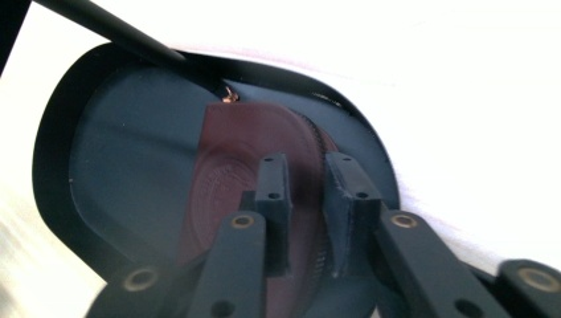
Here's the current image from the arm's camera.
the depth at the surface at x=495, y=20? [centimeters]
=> ~13.7 cm
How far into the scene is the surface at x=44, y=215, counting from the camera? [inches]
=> ~8.7 in
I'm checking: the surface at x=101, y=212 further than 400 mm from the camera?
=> nope
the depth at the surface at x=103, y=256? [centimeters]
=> ~20.6 cm
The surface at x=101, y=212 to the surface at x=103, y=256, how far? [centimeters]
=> ~4.4 cm
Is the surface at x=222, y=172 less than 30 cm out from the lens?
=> yep
